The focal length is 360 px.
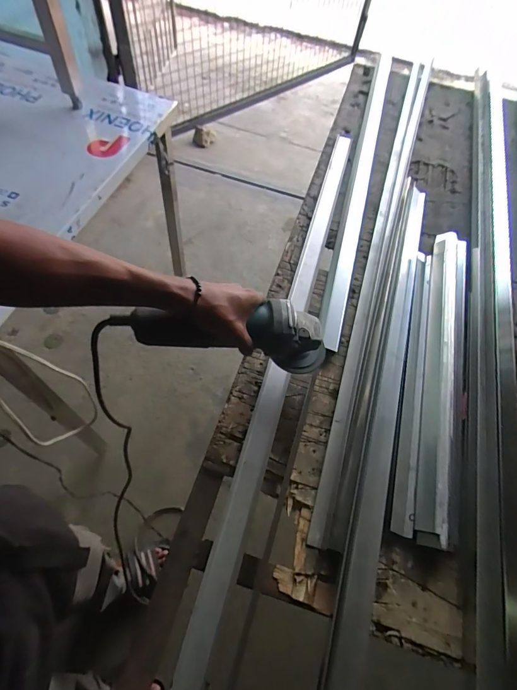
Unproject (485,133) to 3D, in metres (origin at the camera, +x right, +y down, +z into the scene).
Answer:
(0.656, -0.612, 1.042)

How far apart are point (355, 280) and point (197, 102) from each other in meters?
2.12

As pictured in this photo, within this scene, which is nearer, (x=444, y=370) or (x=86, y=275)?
(x=86, y=275)

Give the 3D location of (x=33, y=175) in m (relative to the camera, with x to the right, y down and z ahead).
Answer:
(-0.667, -0.503, 1.066)

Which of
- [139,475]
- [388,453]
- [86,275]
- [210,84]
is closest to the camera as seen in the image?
[86,275]

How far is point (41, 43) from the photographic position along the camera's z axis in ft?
2.63

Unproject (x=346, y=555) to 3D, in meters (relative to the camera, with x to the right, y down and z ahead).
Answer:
(0.116, 0.276, 0.473)

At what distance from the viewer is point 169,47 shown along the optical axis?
206.4 centimetres

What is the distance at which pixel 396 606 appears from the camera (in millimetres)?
464

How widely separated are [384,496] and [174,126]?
7.475 ft

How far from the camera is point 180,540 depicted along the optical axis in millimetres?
489

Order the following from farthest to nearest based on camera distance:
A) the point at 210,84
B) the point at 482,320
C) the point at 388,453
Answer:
the point at 210,84 > the point at 482,320 > the point at 388,453

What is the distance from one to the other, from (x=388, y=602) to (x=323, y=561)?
93mm

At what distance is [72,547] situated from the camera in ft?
1.58

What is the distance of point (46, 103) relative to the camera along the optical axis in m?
0.90

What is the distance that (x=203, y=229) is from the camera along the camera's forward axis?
6.103 ft

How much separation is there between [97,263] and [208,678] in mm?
482

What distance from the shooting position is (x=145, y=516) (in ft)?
3.81

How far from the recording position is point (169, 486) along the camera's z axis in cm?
123.4

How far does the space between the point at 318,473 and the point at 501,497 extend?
0.936 ft

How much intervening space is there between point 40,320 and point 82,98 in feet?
3.14

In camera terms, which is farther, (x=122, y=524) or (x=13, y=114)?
(x=122, y=524)

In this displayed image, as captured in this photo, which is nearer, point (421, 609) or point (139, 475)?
point (421, 609)
